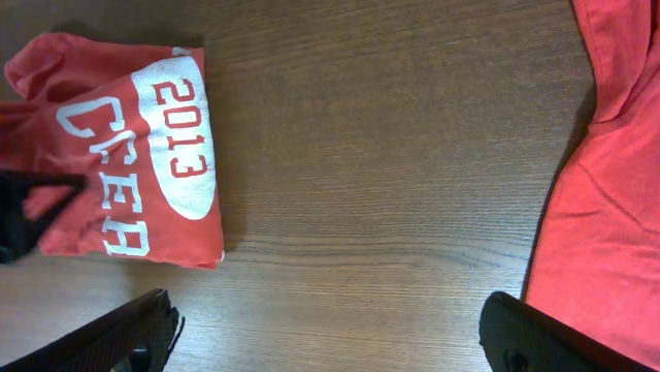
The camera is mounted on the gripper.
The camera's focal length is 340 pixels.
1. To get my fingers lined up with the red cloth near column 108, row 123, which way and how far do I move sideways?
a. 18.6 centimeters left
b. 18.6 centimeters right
a.
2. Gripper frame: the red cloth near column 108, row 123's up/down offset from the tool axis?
0.2 centimeters up
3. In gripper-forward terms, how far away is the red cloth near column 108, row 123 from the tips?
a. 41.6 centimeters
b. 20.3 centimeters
b.
